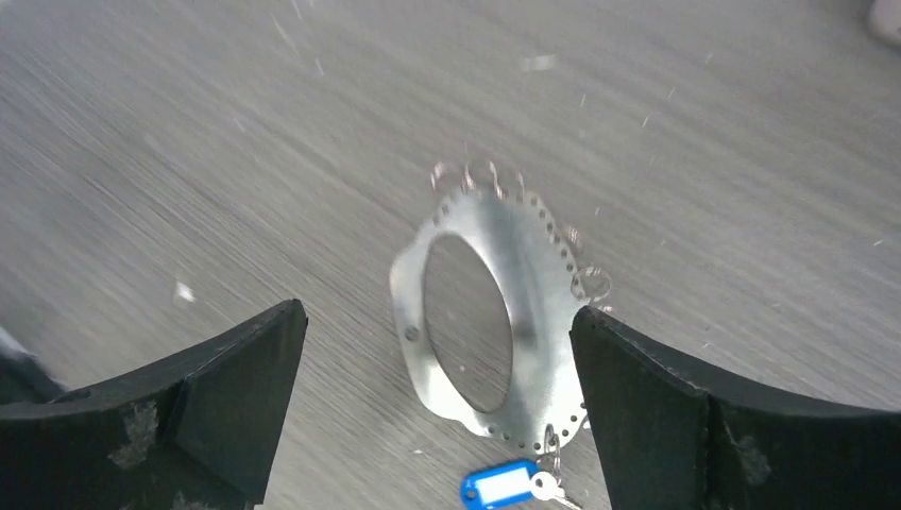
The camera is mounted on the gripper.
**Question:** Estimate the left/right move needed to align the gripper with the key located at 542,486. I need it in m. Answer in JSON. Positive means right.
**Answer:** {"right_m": 0.059}

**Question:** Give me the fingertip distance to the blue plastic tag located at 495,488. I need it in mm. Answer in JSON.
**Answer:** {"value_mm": 165}

